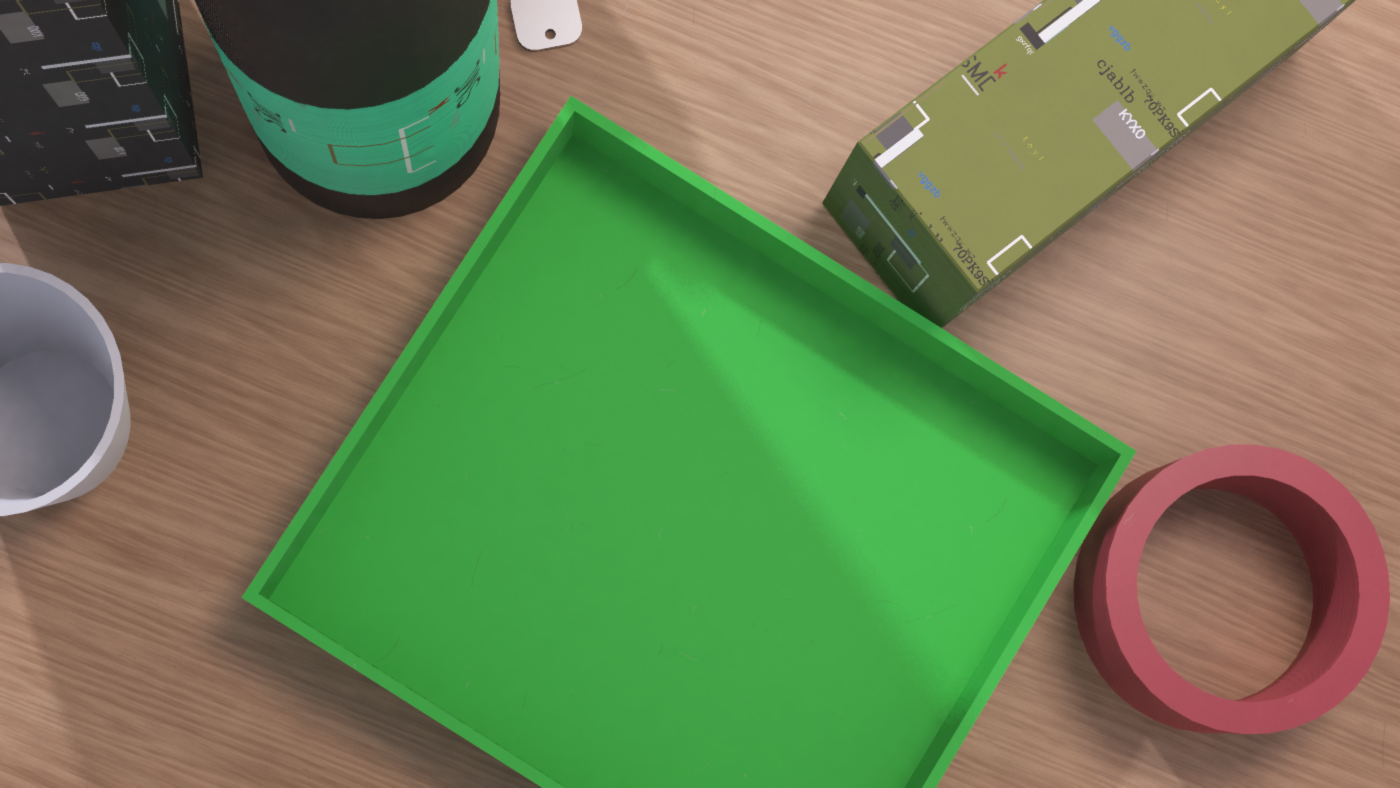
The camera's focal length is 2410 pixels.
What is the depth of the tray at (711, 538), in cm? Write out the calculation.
Real span ≈ 22.8 cm
Opposite edges: (406, 346), (982, 709)
Span in pixels = sqrt((982 - 406)^2 + (709 - 346)^2) = 681 px
Distance = focal length * real span / span in pixels = 2410 * 22.8 / 681 = 80.7 cm
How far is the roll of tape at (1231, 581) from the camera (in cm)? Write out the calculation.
Real span ≈ 9.7 cm
Opposite edges: (1231, 444), (1231, 733)
Span in pixels = 733 - 444 = 289 px
Distance = focal length * real span / span in pixels = 2410 * 9.7 / 289 = 80.9 cm
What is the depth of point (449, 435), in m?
0.839
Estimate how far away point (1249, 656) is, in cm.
85.2
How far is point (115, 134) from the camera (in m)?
0.772
